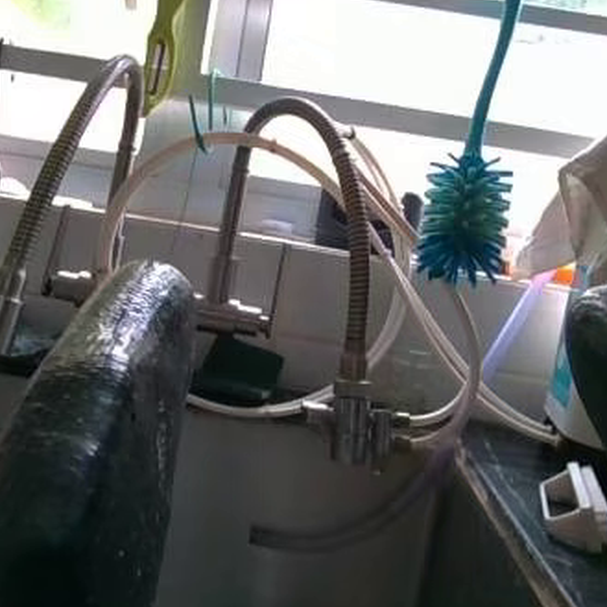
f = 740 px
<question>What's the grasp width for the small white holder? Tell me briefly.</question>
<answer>Something like 37 millimetres.</answer>
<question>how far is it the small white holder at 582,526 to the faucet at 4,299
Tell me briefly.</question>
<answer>Straight line: 344 millimetres.</answer>
